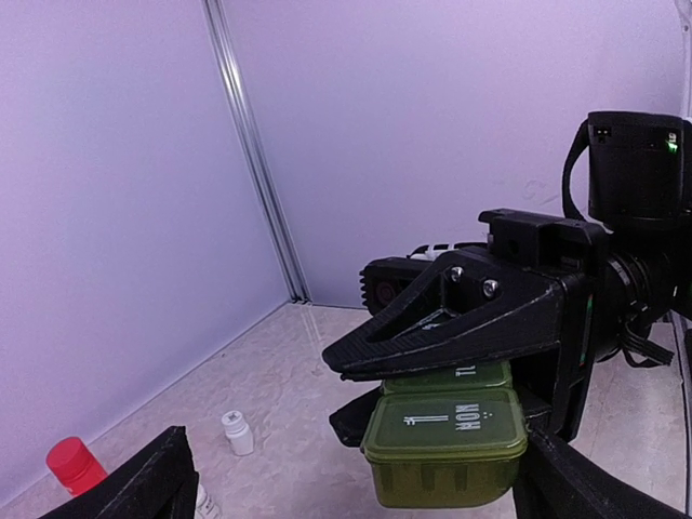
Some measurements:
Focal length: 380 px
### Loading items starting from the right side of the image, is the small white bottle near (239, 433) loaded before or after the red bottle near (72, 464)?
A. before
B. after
A. before

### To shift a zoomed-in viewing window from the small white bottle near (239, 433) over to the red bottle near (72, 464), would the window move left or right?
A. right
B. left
B. left

